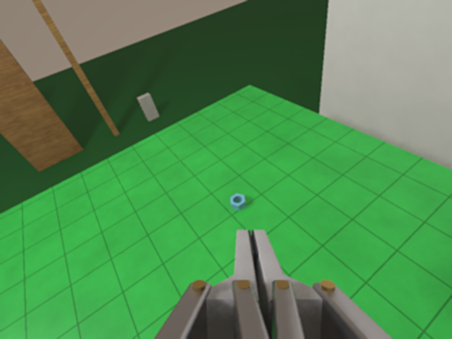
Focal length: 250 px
Would the tool's pointing direction hit within 2 cm of the nut?
Answer: No
my fingertips and the point at [204, 231]: how far apart?
Answer: 18.8 cm
Is the tool tip closer to the point at [3, 329] or the point at [372, 176]?
Answer: The point at [372, 176]
Still short of the nut after the jaws advance 30 cm straight ahead?
Answer: No
